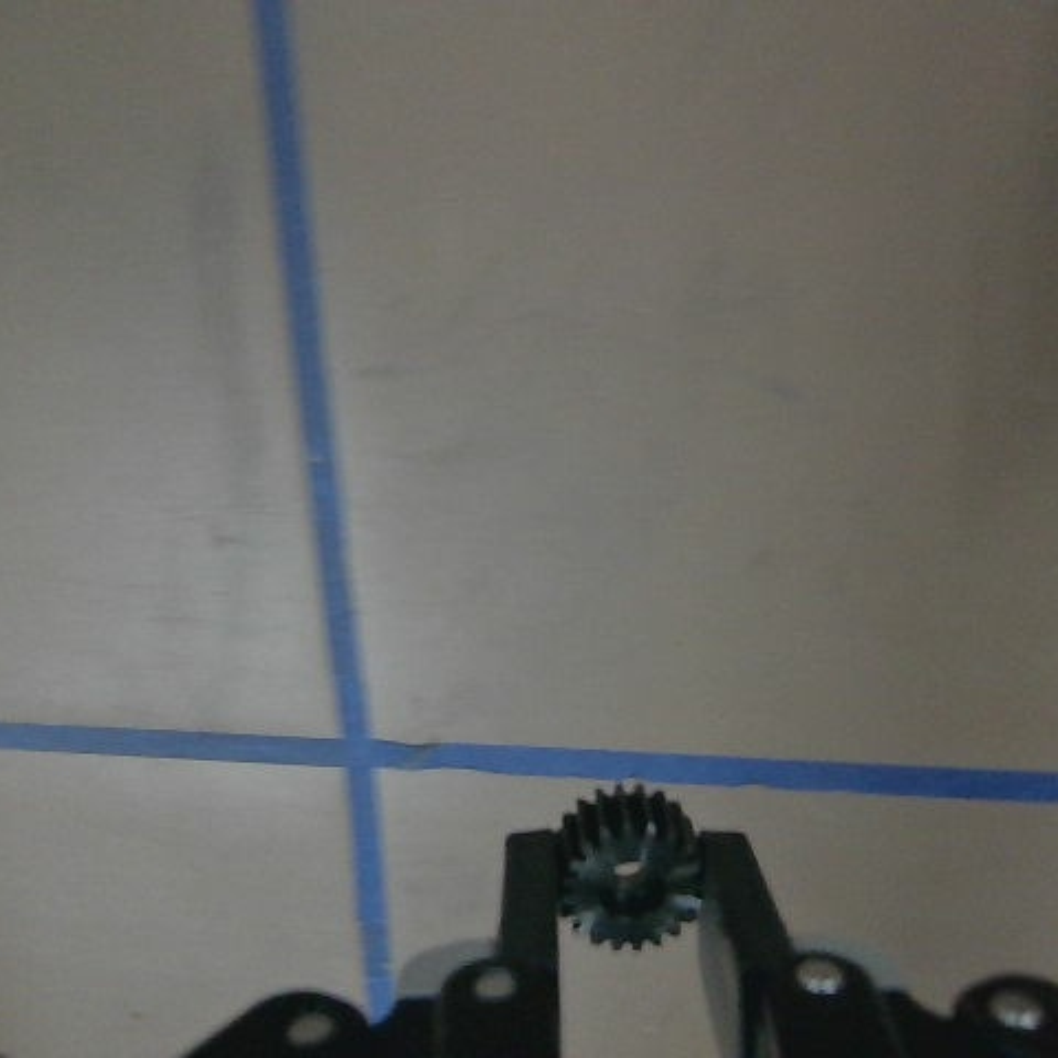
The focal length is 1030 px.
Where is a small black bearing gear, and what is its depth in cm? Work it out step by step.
Pixel: (631, 880)
Edge pixels: (627, 792), (632, 946)
Size in the image = sqrt((632 - 627)**2 + (946 - 792)**2) = 154 px
Actual size ~ 2.1 cm
Distance = focal length * actual size / size in the image = 1030 * 2.1 / 154 = 14.0 cm
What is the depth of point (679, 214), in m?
0.266
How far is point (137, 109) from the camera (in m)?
0.279
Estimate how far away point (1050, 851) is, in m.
0.299
